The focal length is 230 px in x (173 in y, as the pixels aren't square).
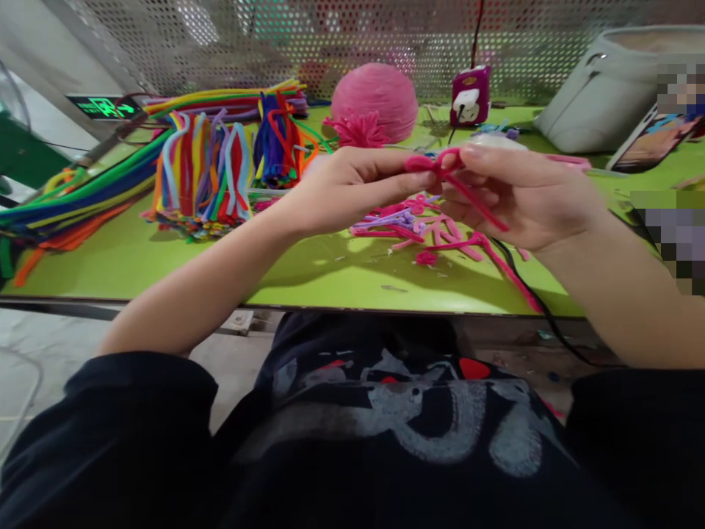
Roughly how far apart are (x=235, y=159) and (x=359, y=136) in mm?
198

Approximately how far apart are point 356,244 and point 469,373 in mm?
232

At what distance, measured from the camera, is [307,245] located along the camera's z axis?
295 mm

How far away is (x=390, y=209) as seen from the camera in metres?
0.32

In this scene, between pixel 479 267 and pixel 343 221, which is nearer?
pixel 343 221

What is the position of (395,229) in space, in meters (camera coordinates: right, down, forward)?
(0.055, -0.060, 0.297)

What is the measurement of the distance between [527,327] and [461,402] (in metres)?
1.07

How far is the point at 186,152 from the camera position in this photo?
33.7 centimetres

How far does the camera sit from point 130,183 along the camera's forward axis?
1.115ft

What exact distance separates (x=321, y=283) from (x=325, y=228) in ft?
0.37

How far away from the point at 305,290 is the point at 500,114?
623mm

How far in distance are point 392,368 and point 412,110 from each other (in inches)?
21.23

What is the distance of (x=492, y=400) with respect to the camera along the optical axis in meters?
0.18

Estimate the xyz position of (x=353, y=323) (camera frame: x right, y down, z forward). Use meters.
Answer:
(0.001, 0.127, 0.374)

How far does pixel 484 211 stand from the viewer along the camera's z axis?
0.556 feet

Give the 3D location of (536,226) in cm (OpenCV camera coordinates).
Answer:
(13.4, -3.7, 16.5)

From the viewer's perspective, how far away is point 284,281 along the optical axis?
26.3cm

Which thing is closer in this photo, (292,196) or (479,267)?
(292,196)

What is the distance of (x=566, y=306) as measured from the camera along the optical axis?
0.23 m

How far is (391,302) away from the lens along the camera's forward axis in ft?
0.80
